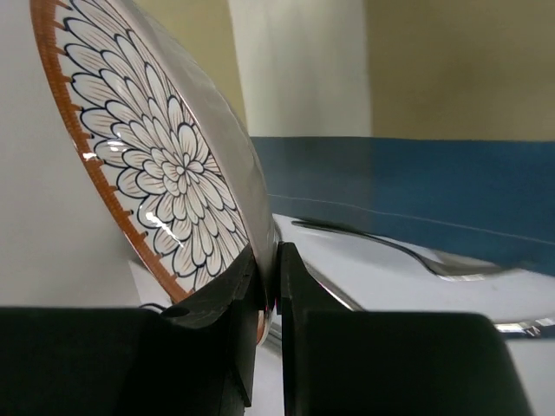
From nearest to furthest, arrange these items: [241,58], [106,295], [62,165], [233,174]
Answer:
[233,174] → [241,58] → [62,165] → [106,295]

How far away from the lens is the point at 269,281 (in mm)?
119

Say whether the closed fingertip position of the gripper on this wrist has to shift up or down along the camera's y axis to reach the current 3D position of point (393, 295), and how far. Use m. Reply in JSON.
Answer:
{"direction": "down", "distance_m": 0.055}

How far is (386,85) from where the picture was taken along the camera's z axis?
22.4cm

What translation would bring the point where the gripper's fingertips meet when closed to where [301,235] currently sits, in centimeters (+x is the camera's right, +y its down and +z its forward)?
(2.2, 1.0, 18.6)

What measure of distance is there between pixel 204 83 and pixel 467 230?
0.190 metres

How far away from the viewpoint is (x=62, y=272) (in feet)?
2.230

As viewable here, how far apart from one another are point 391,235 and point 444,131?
8.7 cm

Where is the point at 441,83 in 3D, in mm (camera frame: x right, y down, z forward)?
(93, -72, 200)

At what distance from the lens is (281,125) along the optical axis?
11.94 inches

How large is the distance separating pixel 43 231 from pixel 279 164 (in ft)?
1.871

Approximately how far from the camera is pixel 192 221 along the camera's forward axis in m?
0.232

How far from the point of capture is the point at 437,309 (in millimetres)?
255

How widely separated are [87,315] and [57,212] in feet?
2.485

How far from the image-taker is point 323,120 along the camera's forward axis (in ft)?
0.885

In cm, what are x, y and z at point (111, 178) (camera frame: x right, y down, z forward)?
(-12.7, -2.0, 24.7)

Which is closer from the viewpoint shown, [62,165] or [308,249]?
[308,249]

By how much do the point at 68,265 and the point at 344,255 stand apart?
63.1 cm

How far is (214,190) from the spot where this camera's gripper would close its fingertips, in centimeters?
6.8

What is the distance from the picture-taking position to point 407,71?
212 mm

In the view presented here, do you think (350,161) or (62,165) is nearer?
(350,161)

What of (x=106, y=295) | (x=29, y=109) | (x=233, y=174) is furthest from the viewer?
(x=106, y=295)

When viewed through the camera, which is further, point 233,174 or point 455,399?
point 233,174

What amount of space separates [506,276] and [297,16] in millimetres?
230

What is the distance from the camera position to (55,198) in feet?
2.144

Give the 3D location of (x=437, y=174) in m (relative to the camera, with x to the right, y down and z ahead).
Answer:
(0.099, -0.020, 0.220)

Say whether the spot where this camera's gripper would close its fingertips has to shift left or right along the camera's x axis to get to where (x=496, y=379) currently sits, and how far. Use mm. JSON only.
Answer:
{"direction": "right", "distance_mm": 24}
